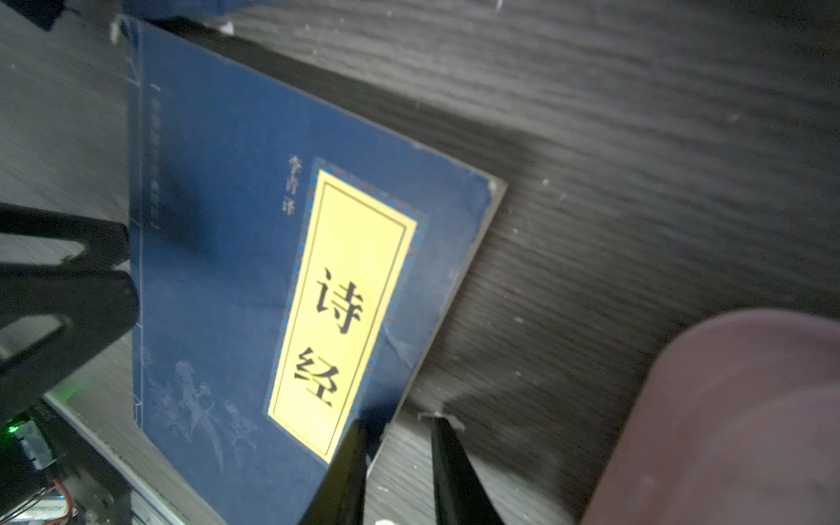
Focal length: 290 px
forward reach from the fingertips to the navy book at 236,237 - 2.7 cm
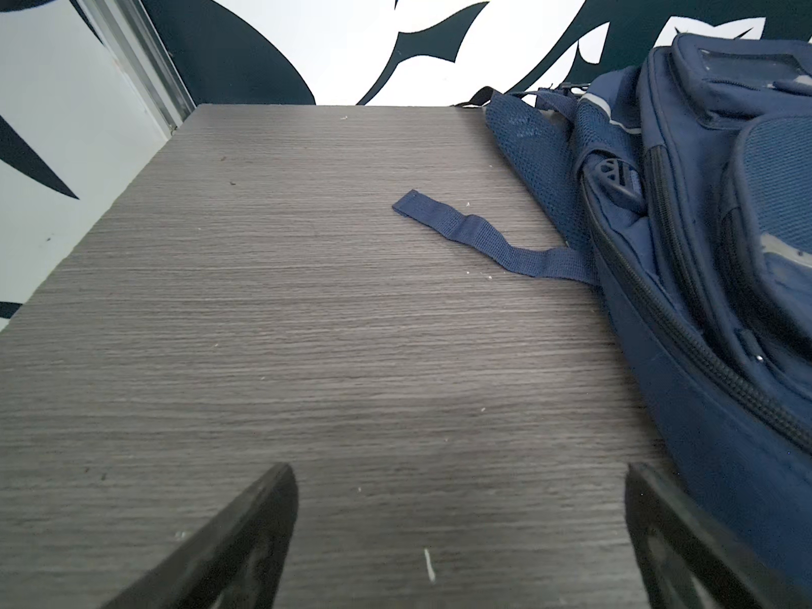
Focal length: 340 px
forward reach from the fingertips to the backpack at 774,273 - 6.5 cm
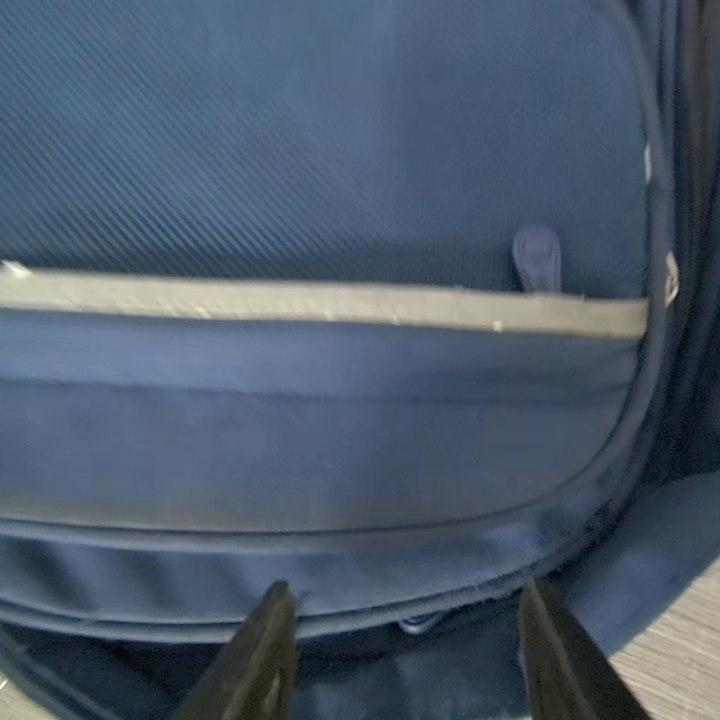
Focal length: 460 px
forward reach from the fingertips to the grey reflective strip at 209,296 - 4.4 cm
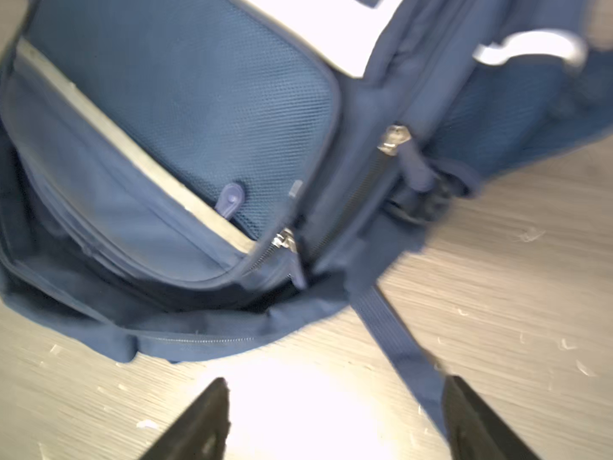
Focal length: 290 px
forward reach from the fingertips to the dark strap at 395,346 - 9.0 cm
